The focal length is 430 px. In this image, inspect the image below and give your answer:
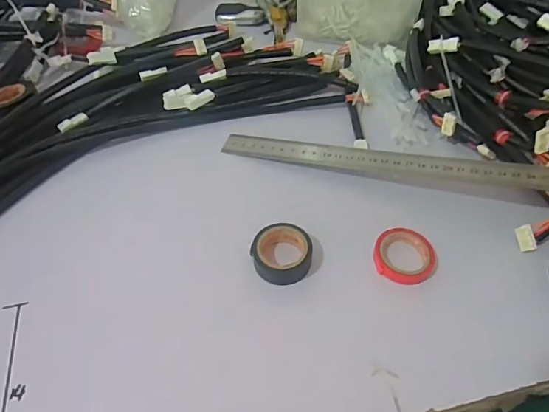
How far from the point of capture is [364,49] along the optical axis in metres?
0.488

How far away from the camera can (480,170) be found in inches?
13.37

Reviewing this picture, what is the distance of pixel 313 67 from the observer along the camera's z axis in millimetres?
452

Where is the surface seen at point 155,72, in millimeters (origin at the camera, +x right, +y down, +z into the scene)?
(-126, -141, 451)

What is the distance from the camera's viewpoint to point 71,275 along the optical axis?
37.8 centimetres

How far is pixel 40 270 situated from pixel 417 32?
0.436 meters

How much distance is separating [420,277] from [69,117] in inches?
14.17

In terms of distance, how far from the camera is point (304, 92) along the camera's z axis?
1.461 feet

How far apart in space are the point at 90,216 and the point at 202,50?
0.211 metres

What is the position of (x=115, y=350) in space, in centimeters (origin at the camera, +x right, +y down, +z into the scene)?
(-14.4, 13.1, 38.6)

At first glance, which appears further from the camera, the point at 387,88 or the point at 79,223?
the point at 387,88

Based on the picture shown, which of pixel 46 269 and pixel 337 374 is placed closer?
pixel 46 269

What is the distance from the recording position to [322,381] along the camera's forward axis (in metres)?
0.427

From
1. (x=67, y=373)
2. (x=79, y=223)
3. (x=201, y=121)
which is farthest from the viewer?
(x=201, y=121)

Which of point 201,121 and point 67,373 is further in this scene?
point 201,121

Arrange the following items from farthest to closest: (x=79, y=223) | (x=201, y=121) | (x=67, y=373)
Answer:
(x=201, y=121) > (x=79, y=223) > (x=67, y=373)

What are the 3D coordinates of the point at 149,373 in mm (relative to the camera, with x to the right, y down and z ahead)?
(-116, 156, 397)

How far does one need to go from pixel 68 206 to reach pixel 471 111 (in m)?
0.386

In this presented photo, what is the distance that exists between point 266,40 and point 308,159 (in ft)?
0.722

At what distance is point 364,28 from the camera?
49.7 centimetres

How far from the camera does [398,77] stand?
454 mm

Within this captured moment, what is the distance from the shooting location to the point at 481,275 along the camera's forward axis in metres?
0.364

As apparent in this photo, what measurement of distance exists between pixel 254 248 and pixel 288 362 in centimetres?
17.7
